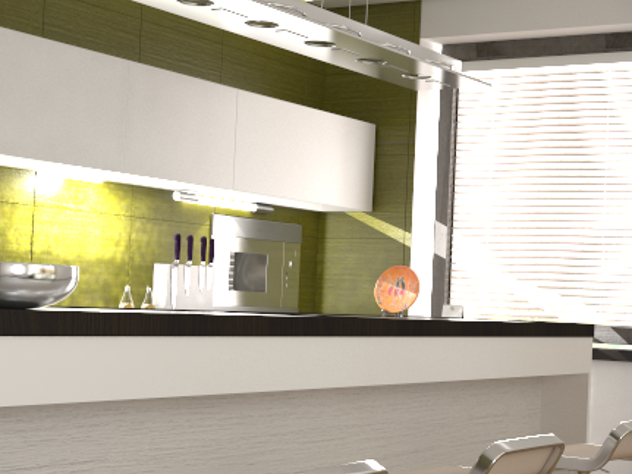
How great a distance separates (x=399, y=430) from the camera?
4.29 m

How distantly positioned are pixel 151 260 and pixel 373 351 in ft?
6.88

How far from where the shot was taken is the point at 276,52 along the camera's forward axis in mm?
6370

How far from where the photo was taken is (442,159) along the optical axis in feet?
21.1

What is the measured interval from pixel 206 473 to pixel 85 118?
6.06ft

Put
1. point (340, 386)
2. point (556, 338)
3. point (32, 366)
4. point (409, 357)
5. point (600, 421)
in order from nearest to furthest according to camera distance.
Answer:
point (32, 366)
point (340, 386)
point (409, 357)
point (556, 338)
point (600, 421)

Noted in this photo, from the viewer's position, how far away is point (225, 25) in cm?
396

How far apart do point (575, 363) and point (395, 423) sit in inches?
39.2

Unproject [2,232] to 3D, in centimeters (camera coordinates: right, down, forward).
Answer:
(-116, -1, 505)

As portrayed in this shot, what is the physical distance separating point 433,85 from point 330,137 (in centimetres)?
143

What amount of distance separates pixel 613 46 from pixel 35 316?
385 cm

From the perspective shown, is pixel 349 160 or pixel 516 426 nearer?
pixel 516 426

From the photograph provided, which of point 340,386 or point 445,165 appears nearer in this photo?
point 340,386

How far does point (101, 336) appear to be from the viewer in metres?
2.92

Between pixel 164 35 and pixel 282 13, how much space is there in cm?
209

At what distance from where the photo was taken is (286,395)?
12.5 feet

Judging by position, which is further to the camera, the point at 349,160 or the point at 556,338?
the point at 349,160

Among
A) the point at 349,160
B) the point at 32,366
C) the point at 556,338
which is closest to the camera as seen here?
the point at 32,366

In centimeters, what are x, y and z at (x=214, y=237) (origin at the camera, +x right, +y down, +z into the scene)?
(-45, 0, 600)

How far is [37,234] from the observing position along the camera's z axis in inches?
204

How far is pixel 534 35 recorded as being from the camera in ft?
20.1

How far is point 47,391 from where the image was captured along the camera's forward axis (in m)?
2.80

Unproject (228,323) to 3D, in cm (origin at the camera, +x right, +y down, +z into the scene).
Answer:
(-21, 21, 326)
